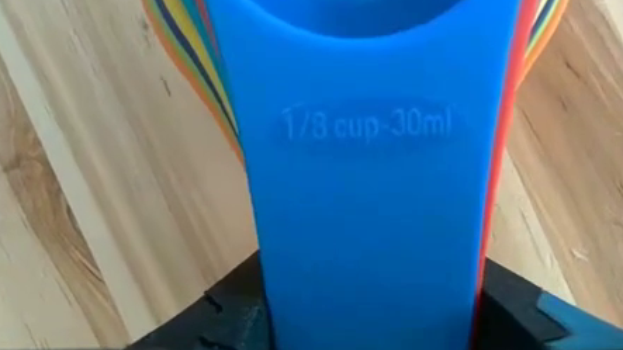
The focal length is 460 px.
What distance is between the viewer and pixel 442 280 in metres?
0.07

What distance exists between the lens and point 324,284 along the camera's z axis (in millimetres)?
74

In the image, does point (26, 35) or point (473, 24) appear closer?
point (473, 24)

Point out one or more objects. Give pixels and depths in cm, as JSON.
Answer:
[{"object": "measuring cups", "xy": [339, 9], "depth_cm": 6.8}, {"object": "blue top handle", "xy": [367, 204], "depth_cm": 7.0}]

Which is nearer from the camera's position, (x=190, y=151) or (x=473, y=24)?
(x=473, y=24)

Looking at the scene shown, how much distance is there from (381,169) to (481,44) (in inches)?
0.89

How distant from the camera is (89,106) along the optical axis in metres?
0.15

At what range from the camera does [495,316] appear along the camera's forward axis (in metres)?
0.07

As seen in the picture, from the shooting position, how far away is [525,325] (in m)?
0.06

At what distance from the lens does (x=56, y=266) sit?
0.15 m

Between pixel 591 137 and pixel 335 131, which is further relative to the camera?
pixel 591 137

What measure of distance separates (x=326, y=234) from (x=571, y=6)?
0.11 metres

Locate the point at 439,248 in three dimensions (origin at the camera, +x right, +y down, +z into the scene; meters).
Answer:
(0.020, 0.012, 0.072)

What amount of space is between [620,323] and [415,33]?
12.5cm

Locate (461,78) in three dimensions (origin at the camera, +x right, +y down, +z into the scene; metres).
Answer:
(0.022, -0.014, 0.065)

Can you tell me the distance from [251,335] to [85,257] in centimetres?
10.5

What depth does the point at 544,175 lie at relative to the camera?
5.35 inches

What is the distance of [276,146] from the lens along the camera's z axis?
68 millimetres
